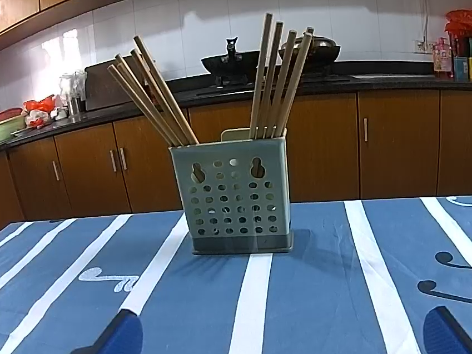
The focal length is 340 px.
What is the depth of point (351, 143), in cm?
152.5
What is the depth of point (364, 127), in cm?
149.5
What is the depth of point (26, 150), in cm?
144.9
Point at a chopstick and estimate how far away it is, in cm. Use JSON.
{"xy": [252, 127], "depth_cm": 35.3}
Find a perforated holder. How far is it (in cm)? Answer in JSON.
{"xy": [234, 180], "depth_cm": 38.5}
